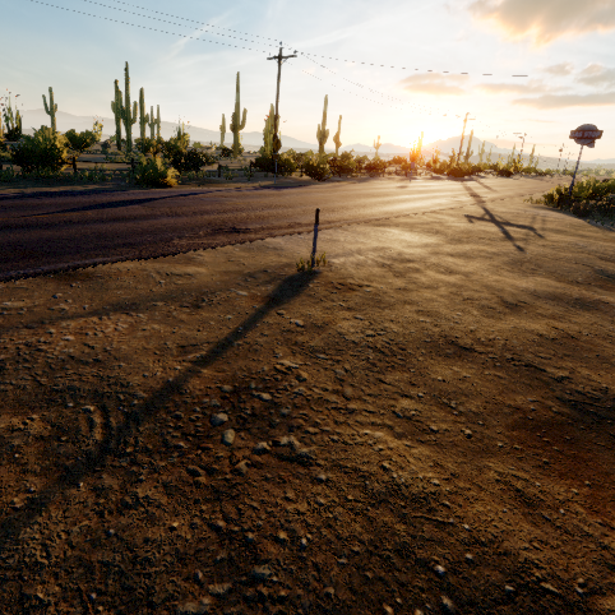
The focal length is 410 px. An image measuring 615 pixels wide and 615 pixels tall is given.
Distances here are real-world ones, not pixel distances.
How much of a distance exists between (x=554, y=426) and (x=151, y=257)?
6.25 m

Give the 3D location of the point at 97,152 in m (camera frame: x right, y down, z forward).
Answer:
(-19.14, -14.22, 36.07)

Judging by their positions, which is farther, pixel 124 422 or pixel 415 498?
pixel 124 422

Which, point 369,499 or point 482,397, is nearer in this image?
point 369,499

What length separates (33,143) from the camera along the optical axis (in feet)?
53.7

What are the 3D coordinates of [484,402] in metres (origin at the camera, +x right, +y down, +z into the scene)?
(1.77, 0.94, 4.19)

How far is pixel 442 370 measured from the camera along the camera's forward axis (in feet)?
15.3

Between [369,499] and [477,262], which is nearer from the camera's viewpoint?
[369,499]

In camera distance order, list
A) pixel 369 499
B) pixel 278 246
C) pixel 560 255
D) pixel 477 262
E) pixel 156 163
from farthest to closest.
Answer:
pixel 156 163 → pixel 560 255 → pixel 477 262 → pixel 278 246 → pixel 369 499

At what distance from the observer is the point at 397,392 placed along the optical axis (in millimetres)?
4144

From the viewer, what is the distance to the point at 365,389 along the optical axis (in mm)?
4111

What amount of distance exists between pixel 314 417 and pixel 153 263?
15.4 ft

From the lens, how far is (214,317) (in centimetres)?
526

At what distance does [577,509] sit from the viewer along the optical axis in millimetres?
3069

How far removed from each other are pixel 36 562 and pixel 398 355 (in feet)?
12.1

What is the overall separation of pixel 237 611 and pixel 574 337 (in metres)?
5.80

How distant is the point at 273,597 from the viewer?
2216 mm

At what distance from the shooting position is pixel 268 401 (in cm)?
374

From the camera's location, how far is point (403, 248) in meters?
10.00

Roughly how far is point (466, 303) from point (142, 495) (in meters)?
5.62

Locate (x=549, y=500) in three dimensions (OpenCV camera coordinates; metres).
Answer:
(1.76, 1.40, 3.12)

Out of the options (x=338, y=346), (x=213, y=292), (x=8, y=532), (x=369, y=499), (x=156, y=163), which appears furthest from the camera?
(x=156, y=163)

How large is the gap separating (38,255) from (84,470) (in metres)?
5.10
